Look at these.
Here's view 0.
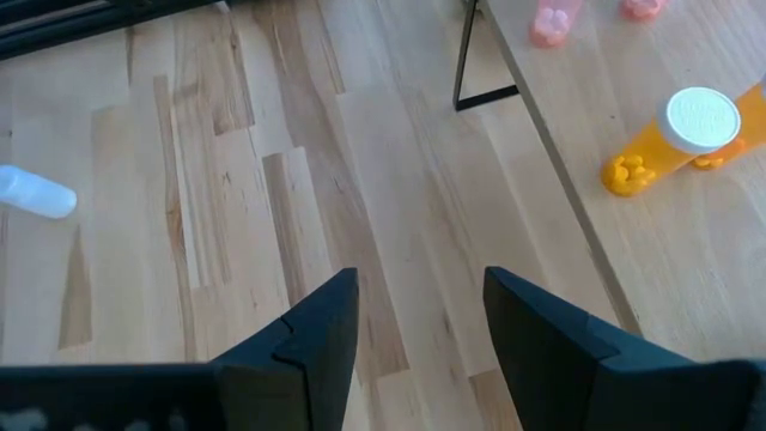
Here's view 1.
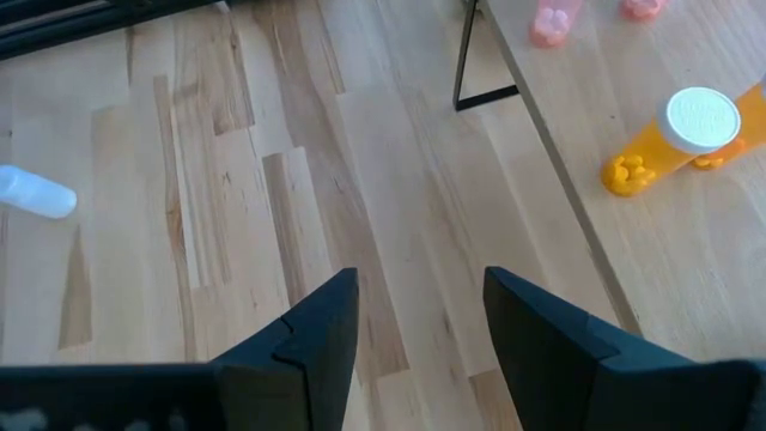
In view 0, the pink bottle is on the right.
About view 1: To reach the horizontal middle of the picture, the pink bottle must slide left.
